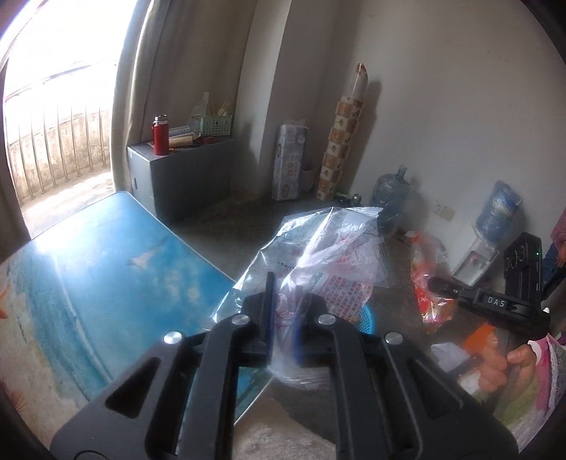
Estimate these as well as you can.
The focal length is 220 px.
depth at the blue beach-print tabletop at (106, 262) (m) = 0.291
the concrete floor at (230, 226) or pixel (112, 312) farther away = concrete floor at (230, 226)
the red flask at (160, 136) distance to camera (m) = 0.819
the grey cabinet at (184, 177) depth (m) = 1.017
